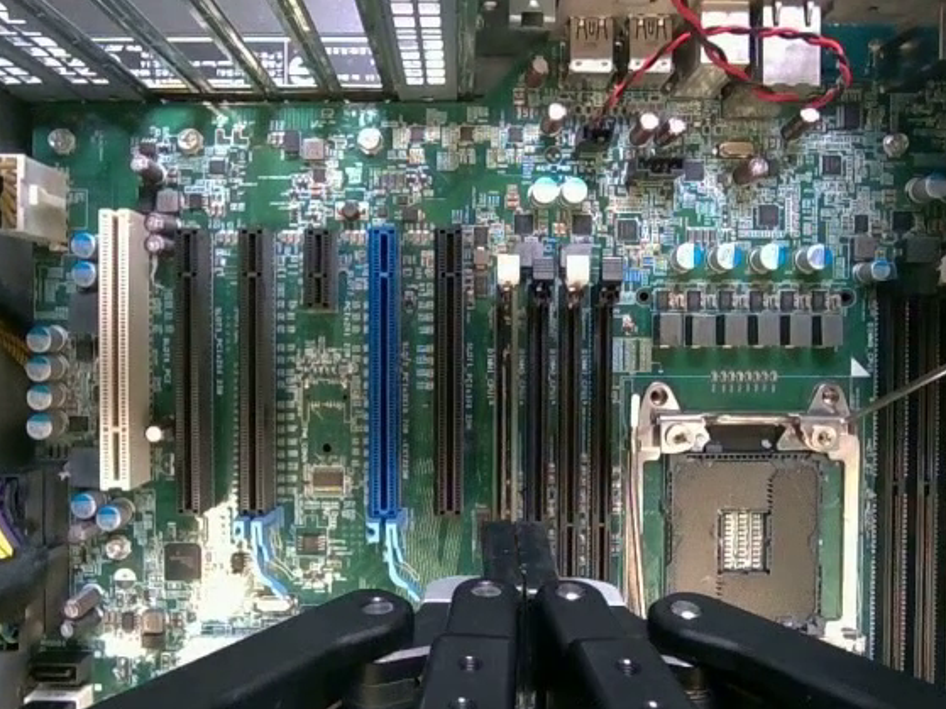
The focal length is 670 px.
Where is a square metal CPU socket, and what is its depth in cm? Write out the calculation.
Pixel: (743, 510)
Edges: (669, 536), (818, 539)
Size in the image = sqrt((818 - 669)**2 + (539 - 536)**2) = 149 px
Real size ~ 4.9 cm
Distance from the camera = focal length * real size / size in the image = 670 * 4.9 / 149 = 22.0 cm
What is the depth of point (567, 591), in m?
0.11
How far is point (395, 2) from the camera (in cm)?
15.1
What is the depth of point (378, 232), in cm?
20.5
